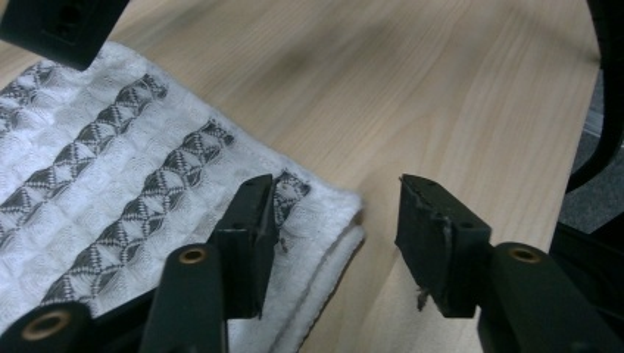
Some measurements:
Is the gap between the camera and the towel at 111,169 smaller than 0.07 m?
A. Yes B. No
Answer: B
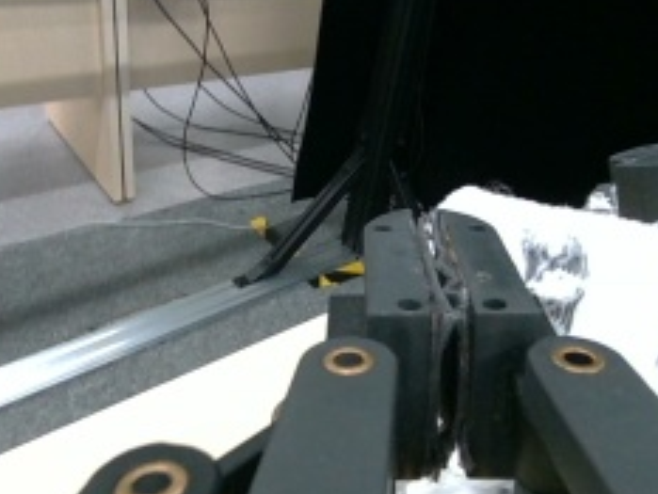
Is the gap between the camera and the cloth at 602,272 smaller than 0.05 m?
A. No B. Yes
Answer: A
